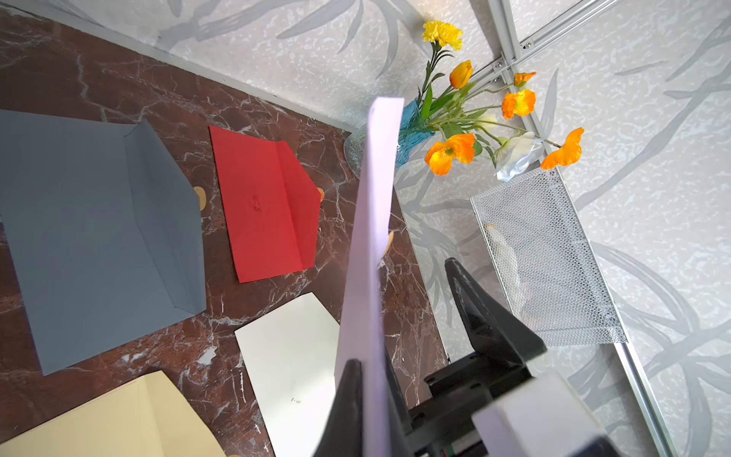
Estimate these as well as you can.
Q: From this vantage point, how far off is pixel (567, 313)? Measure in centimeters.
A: 58.6
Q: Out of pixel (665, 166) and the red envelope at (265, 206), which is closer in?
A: red envelope at (265, 206)
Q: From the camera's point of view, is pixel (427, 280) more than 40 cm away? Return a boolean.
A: true
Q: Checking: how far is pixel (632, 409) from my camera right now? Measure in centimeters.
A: 55.5
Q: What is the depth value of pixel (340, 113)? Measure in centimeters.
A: 66.4
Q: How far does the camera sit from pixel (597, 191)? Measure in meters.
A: 0.575
